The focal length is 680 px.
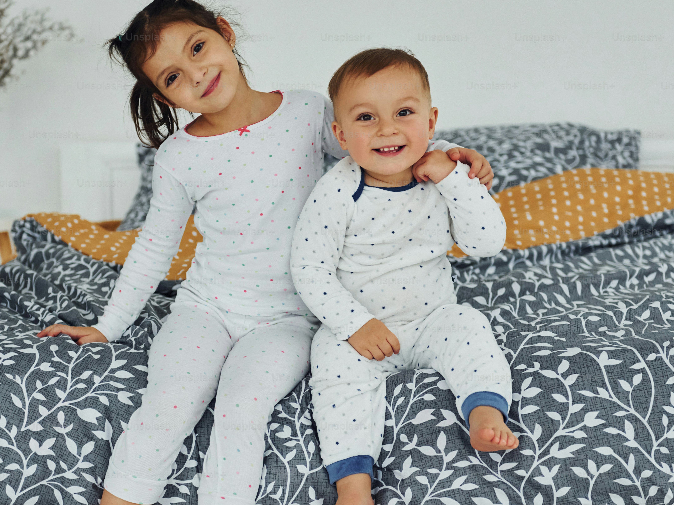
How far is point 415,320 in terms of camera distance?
1058 millimetres

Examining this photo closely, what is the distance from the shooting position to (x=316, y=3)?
2.32m

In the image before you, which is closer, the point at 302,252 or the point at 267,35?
the point at 302,252

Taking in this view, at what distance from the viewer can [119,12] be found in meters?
2.31

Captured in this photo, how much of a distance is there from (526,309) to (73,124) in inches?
70.8

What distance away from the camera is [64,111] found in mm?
2358

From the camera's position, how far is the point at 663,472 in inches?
34.6

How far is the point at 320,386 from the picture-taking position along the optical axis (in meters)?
0.93

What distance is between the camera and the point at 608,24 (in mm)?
2326

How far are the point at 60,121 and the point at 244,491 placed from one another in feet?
6.27

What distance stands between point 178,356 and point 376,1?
1.74m

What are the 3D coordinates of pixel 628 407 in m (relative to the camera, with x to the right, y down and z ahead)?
(0.38, 0.20, 0.91)

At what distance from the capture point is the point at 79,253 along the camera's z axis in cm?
156

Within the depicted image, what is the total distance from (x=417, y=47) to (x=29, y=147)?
142cm

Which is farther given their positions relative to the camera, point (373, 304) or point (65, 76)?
point (65, 76)

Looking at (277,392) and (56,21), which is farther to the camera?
(56,21)

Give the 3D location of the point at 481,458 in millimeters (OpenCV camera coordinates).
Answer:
(185, 266, 888)

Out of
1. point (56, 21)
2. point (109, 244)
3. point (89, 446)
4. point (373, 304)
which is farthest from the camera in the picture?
point (56, 21)

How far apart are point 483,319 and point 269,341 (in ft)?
1.02

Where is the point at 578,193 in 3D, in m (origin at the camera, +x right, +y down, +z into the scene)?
(0.60, -0.15, 1.71)

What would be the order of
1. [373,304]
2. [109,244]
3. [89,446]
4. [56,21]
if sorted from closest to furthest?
[89,446]
[373,304]
[109,244]
[56,21]

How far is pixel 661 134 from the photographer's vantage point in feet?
7.82

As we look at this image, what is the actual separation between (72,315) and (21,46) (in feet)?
4.84
